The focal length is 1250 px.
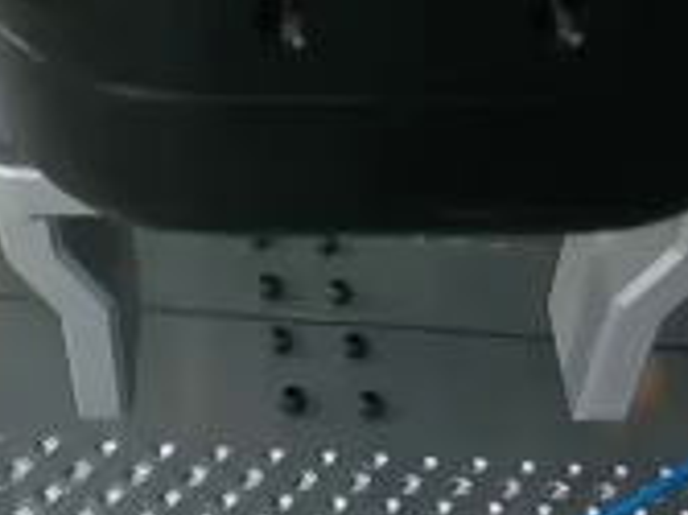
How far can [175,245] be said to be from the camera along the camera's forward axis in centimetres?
50.1

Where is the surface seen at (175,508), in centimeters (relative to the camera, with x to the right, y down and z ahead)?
(-5.5, 8.3, 40.5)

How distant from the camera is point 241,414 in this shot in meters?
0.445

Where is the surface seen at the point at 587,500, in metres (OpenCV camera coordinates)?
(0.090, 0.090, 0.467)

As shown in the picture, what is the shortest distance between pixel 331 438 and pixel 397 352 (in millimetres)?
59

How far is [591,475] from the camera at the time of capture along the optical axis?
18.81 inches

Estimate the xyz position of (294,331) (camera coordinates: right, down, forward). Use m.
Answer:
(-0.019, 0.029, 0.485)

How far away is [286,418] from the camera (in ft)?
1.480

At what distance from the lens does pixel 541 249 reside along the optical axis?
22.71 inches

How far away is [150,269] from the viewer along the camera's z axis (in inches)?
19.17

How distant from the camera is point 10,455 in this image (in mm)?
400

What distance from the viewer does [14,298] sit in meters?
0.453

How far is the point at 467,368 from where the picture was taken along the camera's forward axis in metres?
0.502
